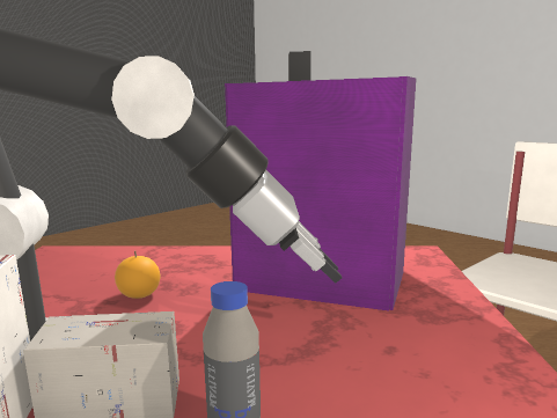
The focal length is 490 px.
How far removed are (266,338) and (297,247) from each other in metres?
0.146

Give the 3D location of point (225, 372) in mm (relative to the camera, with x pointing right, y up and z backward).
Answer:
(-43, -132, -386)

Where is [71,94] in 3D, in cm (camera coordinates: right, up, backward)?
(-19.1, 10.5, -44.7)

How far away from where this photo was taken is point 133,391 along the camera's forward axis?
0.421m

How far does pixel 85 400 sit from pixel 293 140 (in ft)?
1.310

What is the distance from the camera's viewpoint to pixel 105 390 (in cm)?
41.8

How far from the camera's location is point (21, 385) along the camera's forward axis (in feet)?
1.394

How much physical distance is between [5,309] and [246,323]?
21.0cm

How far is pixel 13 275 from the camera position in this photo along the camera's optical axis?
425 mm

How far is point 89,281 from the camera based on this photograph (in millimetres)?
769

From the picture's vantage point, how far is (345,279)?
2.207 ft

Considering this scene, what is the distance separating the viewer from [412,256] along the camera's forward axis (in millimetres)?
884

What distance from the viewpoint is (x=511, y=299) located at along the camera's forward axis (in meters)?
1.416
